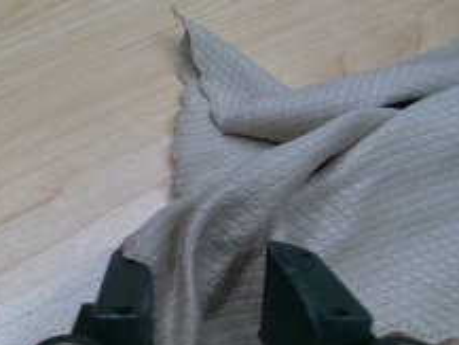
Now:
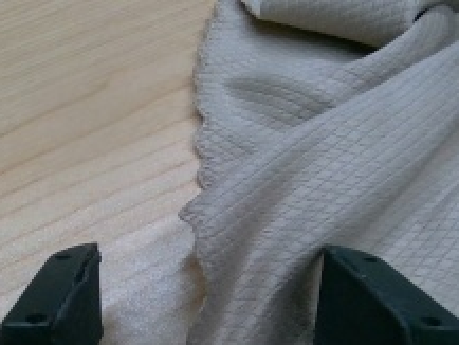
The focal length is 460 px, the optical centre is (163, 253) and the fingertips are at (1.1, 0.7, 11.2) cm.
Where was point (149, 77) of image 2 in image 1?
[106, 181]
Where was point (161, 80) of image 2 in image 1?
[117, 186]
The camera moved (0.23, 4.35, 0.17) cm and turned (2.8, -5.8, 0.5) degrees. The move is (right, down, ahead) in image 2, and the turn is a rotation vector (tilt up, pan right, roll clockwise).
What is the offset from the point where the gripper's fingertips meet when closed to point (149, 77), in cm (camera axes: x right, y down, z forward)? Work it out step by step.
Match in image 1: (106, 181)
Lens distortion: small
Without the rotation = (106, 181) rotated by (-2.8, 5.8, -0.5) degrees = (153, 205)
Disparity in y = 205 − 77 = 128 px
Pixels from centre = 205 − 253 = -48 px
Depth = (focal length × move down − pixels from centre × move ahead) / disparity = (460 × 4.35 − (-48) × 0.17) / 128 = (2001 − (-8.16)) / 128 = 2009.16 / 128 = 15.7 cm
Right of the camera = (x − centre x) × depth / focal length = (149 − 163) × 15.7 / 460 = -0.5 cm
Down from the camera = (y − centre y) × depth / focal length = (77 − 253) × 15.7 / 460 = -6.0 cm
From the fingertips = (right, down, depth) − fingertips = (-0.5, -6.0, 15.7) − (1.1, 0.7, 11.2) = (-1.6, -6.7, 4.5) cm
Is that point where the fingertips would close? no
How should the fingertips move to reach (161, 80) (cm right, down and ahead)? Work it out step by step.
Match in image 1: (117, 186)
Lens distortion: small
Without the rotation = (117, 186) rotated by (-2.8, 5.8, -0.5) degrees = (163, 209)
Disparity in y = 209 − 80 = 129 px
Pixels from centre = 209 − 253 = -44 px
Depth = (focal length × move down − pixels from centre × move ahead) / disparity = (460 × 4.35 − (-44) × 0.17) / 129 = (2001 − (-7.48)) / 129 = 2008.48 / 129 = 15.6 cm
Right of the camera = (x − centre x) × depth / focal length = (161 − 163) × 15.6 / 460 = -0.1 cm
Down from the camera = (y − centre y) × depth / focal length = (80 − 253) × 15.6 / 460 = -5.9 cm
From the fingertips = (right, down, depth) − fingertips = (-0.1, -5.9, 15.6) − (1.1, 0.7, 11.2) = (-1.2, -6.6, 4.4) cm
Is that point where the fingertips would close? no
